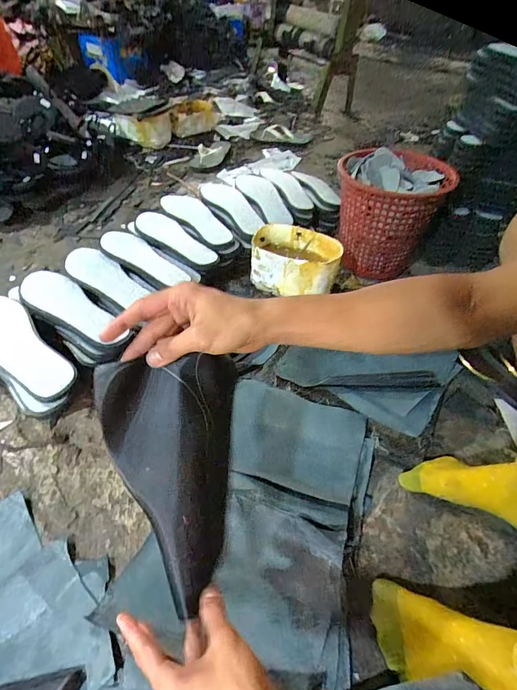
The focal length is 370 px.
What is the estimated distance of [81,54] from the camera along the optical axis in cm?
178.1

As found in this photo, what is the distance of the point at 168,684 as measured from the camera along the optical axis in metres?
0.297

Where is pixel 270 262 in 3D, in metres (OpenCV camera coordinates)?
(0.025, -0.182, 0.804)

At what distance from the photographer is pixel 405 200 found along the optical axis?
76.0 centimetres

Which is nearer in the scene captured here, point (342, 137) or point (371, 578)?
point (371, 578)

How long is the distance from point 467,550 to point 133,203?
120.6cm

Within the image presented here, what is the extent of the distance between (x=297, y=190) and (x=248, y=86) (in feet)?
4.197

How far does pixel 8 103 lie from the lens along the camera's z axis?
3.609 ft

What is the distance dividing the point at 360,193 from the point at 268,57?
190.4cm

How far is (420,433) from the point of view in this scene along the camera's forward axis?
23.90 inches

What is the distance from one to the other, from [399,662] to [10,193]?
4.335ft

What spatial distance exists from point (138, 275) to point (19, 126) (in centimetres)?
70.3

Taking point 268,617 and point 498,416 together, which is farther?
point 498,416

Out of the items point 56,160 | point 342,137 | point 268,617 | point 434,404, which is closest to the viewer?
point 268,617

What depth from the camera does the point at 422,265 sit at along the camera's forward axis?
3.230 ft

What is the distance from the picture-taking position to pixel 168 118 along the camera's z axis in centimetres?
141.1

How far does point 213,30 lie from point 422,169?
5.842ft

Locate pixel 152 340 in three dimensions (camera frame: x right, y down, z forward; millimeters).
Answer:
(-103, -5, 356)

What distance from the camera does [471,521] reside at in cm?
54.8

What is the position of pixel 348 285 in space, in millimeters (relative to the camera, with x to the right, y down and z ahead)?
(226, -149, 923)

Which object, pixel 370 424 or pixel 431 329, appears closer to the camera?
pixel 431 329

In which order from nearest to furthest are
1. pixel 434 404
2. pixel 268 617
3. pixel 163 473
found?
pixel 163 473
pixel 268 617
pixel 434 404

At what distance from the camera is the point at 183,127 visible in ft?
4.897
